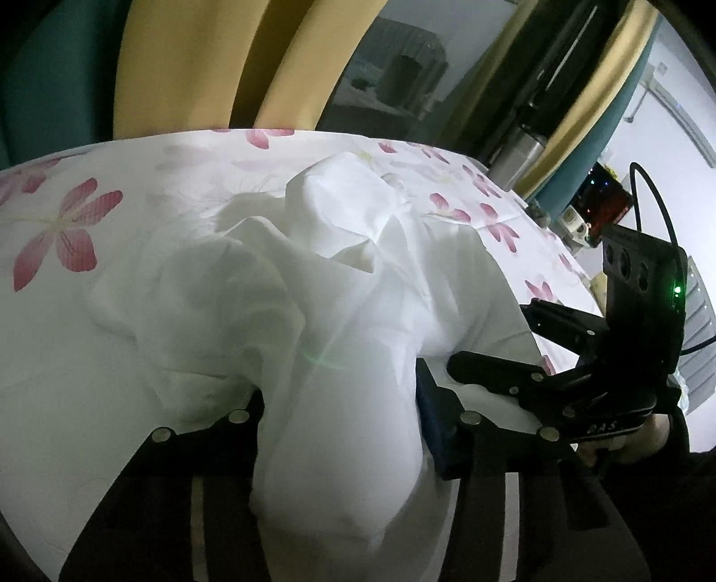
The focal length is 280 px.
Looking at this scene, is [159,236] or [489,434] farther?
[159,236]

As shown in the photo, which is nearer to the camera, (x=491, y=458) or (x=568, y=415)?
(x=491, y=458)

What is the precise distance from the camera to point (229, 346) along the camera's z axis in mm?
111

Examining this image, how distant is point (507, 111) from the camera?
0.716 meters

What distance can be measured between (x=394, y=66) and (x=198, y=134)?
1.991 ft

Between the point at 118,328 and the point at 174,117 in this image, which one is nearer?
the point at 118,328

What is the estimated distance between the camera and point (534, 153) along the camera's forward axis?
452 millimetres

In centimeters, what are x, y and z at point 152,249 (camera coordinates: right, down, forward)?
(-11.7, -2.6, 12.7)

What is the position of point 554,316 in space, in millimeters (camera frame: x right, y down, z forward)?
(151, 17, 169)

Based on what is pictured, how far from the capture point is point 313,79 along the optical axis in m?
0.236

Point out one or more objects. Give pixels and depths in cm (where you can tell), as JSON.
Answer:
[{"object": "red box", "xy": [609, 211]}, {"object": "large white garment", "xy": [340, 287], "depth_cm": 10.6}, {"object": "metal cylinder", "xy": [519, 157], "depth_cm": 46.6}]

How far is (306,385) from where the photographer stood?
0.082 meters

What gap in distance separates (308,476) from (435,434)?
0.041 metres

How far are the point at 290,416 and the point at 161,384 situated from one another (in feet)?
0.223

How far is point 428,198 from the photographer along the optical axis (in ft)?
1.044

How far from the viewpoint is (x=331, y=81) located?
9.89 inches

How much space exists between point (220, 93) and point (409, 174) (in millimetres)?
259

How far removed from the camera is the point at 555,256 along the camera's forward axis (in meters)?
0.417
